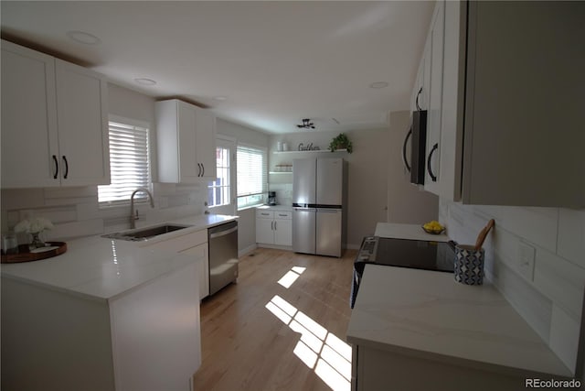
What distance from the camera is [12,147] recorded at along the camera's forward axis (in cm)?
162

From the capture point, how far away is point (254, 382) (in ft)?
5.97

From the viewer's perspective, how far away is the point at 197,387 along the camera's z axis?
1.77 m

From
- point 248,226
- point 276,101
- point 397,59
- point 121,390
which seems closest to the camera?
point 121,390

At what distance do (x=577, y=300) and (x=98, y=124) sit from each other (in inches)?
112

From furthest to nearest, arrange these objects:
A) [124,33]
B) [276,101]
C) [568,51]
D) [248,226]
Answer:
[248,226] → [276,101] → [124,33] → [568,51]

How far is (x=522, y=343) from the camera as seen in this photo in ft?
2.60

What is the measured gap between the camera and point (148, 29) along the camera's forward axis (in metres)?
1.56

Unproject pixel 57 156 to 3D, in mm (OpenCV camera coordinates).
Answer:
(-1676, -280, 1850)

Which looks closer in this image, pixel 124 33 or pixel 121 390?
pixel 121 390

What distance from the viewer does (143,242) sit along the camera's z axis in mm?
2160

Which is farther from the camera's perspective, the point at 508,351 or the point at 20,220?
the point at 20,220

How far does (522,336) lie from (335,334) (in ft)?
5.91

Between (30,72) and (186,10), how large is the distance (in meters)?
1.18

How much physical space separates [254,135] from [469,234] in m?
4.16

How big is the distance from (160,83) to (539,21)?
2.69 meters

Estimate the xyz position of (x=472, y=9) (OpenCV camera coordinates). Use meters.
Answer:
(0.51, -0.53, 0.74)

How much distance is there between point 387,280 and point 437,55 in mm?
1013

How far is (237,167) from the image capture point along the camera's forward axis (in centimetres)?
450

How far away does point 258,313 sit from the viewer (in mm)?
2707

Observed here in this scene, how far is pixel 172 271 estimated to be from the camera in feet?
4.88

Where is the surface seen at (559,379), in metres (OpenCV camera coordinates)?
(0.69, 0.48, 0.67)

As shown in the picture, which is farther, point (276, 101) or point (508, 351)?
point (276, 101)
